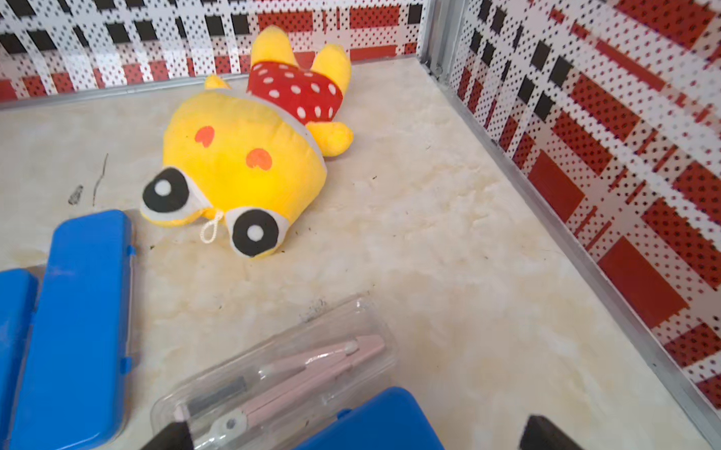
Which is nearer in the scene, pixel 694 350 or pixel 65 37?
pixel 694 350

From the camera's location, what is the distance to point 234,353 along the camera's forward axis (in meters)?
0.219

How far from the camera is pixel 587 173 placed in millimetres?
335

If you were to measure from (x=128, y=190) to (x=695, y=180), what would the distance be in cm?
45.3

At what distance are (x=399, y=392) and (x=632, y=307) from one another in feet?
0.804

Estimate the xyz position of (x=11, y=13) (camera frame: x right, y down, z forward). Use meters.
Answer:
(-0.373, -0.209, 0.365)

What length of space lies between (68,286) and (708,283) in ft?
1.490

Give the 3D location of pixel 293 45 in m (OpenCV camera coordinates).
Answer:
(-0.091, -0.222, 0.474)

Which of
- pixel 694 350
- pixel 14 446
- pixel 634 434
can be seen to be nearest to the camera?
pixel 14 446

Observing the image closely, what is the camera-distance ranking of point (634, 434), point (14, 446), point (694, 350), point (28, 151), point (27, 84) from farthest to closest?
point (27, 84) → point (28, 151) → point (694, 350) → point (634, 434) → point (14, 446)

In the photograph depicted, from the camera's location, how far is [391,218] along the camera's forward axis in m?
0.308

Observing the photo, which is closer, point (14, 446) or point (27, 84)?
point (14, 446)

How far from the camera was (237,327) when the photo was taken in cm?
23.1

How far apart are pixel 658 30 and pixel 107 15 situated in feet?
1.725

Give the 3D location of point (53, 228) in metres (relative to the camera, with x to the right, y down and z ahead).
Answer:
(-0.256, 0.003, 0.275)

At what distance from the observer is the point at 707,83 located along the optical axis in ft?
0.795

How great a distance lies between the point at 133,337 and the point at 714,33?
42.1 cm

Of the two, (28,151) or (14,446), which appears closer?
(14,446)

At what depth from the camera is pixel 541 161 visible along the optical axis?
38.1 centimetres

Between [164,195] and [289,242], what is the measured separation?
97mm

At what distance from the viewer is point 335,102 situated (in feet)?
1.113

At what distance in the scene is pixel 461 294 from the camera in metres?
0.264

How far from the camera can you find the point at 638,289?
0.302m
